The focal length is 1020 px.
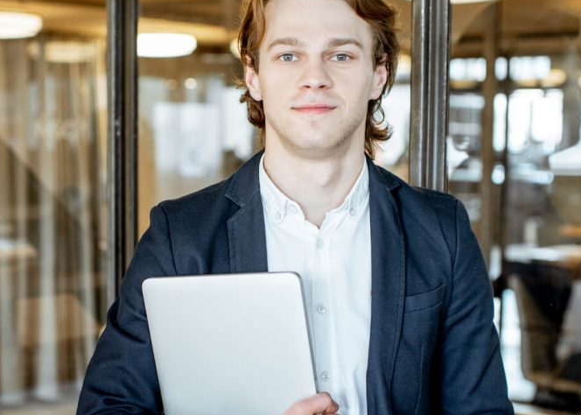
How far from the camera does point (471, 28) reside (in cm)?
206

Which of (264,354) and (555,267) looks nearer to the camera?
(264,354)

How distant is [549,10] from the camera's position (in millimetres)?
2583

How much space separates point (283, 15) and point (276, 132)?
0.56ft

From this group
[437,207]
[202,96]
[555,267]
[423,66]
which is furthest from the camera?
[555,267]

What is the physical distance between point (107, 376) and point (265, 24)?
575mm

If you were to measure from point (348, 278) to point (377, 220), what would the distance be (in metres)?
0.10

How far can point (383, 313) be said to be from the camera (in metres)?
1.49

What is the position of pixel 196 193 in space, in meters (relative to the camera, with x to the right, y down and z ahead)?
(-0.15, -0.02, 1.61)

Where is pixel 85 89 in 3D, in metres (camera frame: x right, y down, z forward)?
(-0.97, -0.56, 4.82)

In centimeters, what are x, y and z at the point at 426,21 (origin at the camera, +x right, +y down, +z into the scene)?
(24, -33, 187)

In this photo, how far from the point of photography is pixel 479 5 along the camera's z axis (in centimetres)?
210

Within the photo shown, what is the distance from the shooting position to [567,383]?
4818 mm

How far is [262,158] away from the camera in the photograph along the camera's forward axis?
1.59 m

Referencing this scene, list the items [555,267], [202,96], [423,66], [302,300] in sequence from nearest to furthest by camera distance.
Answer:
[302,300], [423,66], [202,96], [555,267]

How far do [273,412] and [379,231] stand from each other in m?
0.33

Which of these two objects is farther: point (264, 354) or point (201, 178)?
point (201, 178)

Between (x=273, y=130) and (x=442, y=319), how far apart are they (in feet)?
1.26

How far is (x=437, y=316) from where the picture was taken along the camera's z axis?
60.5 inches

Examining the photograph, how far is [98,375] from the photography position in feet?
4.99

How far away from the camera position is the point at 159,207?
5.15 feet

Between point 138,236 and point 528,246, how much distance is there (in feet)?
8.83

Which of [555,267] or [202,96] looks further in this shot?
[555,267]
